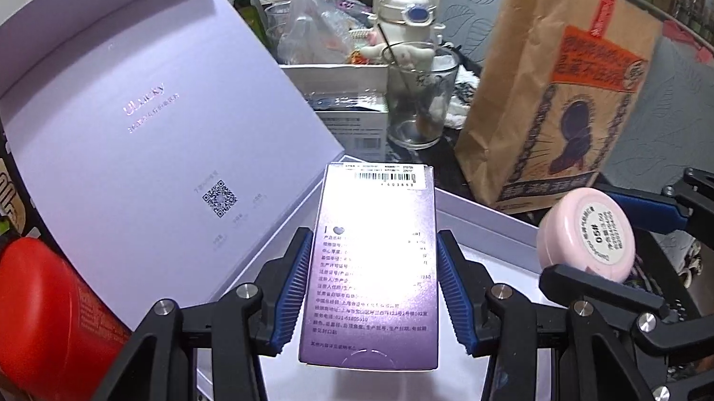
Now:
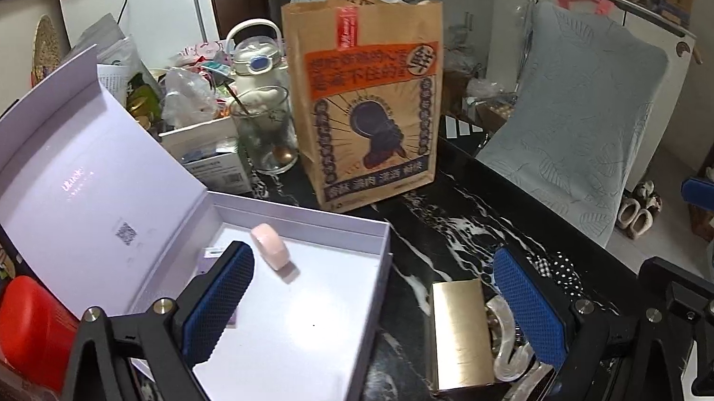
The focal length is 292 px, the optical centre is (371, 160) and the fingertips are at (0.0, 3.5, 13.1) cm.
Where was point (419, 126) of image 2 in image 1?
[604, 141]
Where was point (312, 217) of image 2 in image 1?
[479, 215]
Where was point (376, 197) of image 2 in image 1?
[537, 205]
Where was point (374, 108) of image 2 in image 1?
[584, 110]
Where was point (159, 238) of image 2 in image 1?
[270, 212]
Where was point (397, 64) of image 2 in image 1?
[619, 71]
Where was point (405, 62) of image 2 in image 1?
[624, 72]
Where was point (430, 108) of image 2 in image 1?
[618, 126]
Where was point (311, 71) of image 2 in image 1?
[562, 48]
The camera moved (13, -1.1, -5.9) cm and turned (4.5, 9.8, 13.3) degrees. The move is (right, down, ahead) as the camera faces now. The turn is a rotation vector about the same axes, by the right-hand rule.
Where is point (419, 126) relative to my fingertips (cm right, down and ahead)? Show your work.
Match in image 1: (604, 141)
Lens distortion: too large to triangulate
Estimated depth ≈ 31.9 cm
Right of the camera ≈ 5.4 cm
Down from the camera ≈ -3.8 cm
Offset = (right, down, depth) − fingertips = (5.4, -3.8, 31.9) − (0.0, 3.5, 13.1) = (5.4, -7.3, 18.8) cm
Between the fingers? no
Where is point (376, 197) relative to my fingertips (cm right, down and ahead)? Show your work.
Match in image 1: (537, 205)
Lens distortion: too large to triangulate
Estimated depth ≈ 35.3 cm
Right of the camera = (x − centre x) × depth / focal length = (376 − 371) × 35.3 / 292 = 0.6 cm
Down from the camera = (y − centre y) × depth / focal length = (197 − 160) × 35.3 / 292 = 4.5 cm
Offset = (right, down, depth) − fingertips = (0.6, 4.5, 35.3) − (0.0, 3.5, 13.1) = (0.6, 1.0, 22.2) cm
Between the fingers? no
